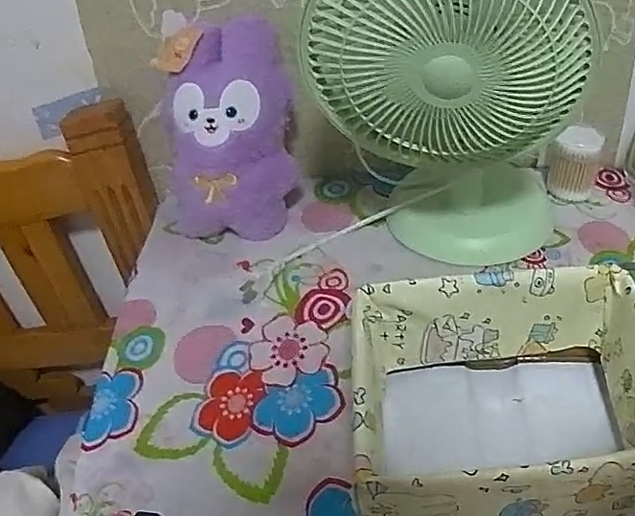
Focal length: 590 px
sensor-to-yellow printed fabric box @ 511,501 distance:
29.6 cm.
the green desk fan @ 454,84 camera depth:
38.6 cm.
the swab jar @ 578,161 range from camera:
57.3 cm.
less depth (the spot at 626,487 vs the purple plush @ 224,132):
The spot at 626,487.
